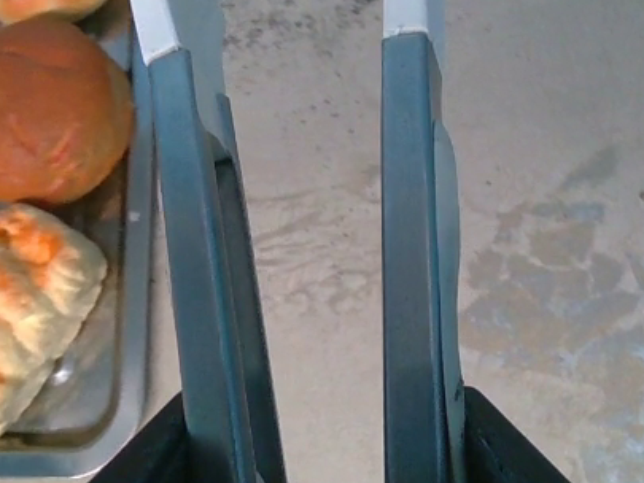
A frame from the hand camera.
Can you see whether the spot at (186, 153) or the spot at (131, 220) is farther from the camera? the spot at (131, 220)
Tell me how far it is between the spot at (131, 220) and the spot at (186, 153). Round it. 0.23m
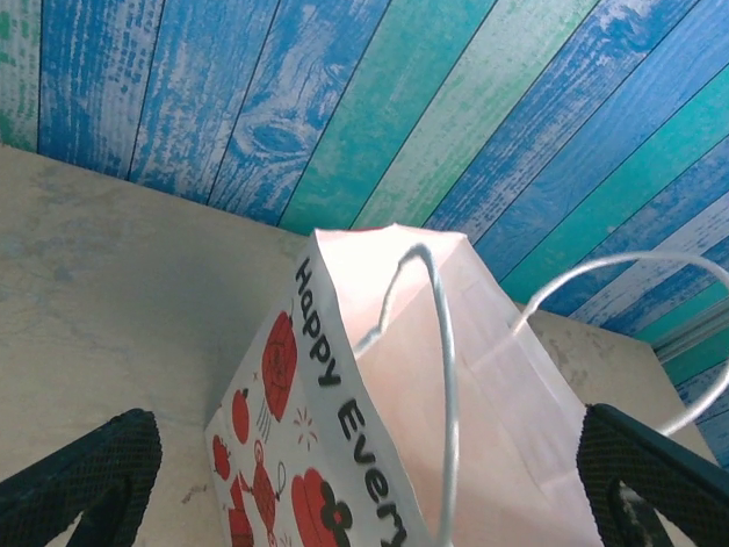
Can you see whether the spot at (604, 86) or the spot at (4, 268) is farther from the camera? the spot at (604, 86)
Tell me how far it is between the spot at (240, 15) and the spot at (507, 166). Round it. 0.36m
